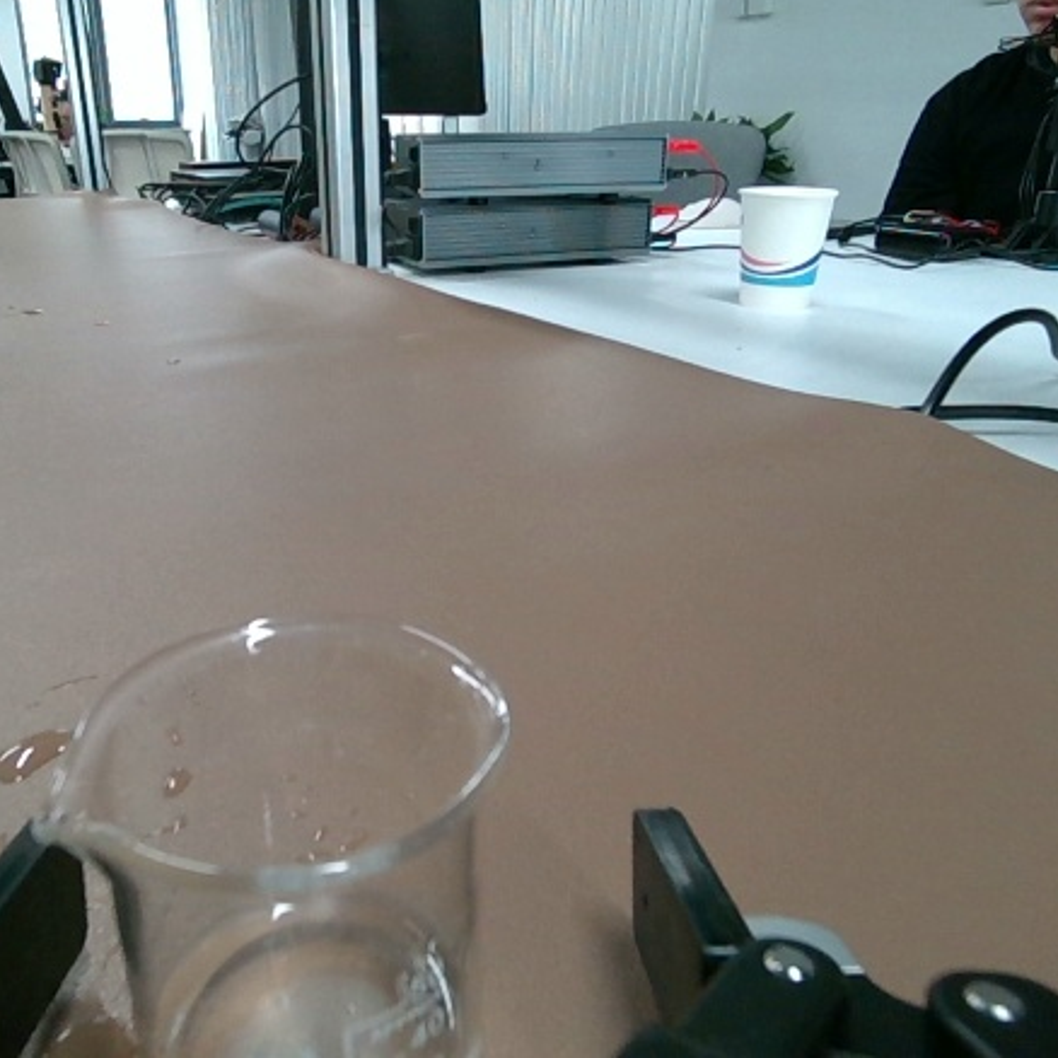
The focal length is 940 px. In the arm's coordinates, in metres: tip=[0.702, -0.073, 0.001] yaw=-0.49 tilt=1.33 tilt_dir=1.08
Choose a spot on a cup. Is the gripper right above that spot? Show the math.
Cup: at (269, 786)
Spot straight below the gripper: (362, 853)
Offset right in the picture ~ -0.019 m
Offset up in the picture ~ 0.012 m
Picture right, in the arm's axes = (cos(yaw), sin(yaw)) = (cos(-0.49), sin(-0.49)) = (0.882, -0.471)
Picture up, in the arm's axes = (-sin(yaw), cos(yaw)) = (0.471, 0.882)
Move = offset right * picture right + offset up * picture up = -0.019 * (0.882, -0.471) + 0.012 * (0.471, 0.882) = (-0.011, 0.020) m
Target = tip + move = (0.702, -0.073) + (-0.011, 0.020) = (0.691, -0.053) m
Distance to move = sqrt((-0.011)**2 + 0.020**2) = 0.023 m
Lined up (within 0.02 m)? 0.023 >= 0.02, so no
